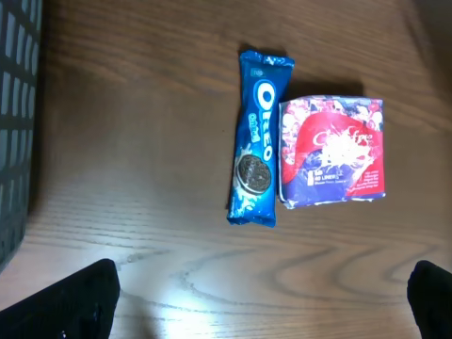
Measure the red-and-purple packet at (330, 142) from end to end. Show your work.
Physical span ≈ 11.9 cm
Opposite edges: (330, 96), (332, 202)
Span in pixels = √((332 - 330)² + (202 - 96)²) = 106 px
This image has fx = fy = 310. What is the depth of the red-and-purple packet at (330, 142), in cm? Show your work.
Distance = focal length × physical span / span in pixels = 310 × 11.9 / 106 = 34.8 cm
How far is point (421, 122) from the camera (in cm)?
45.3
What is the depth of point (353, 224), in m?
0.43
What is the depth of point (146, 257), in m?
0.34
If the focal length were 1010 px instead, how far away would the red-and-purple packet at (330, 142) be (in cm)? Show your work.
Distance = focal length × physical span / span in pixels = 1010 × 11.9 / 106 = 113.4 cm
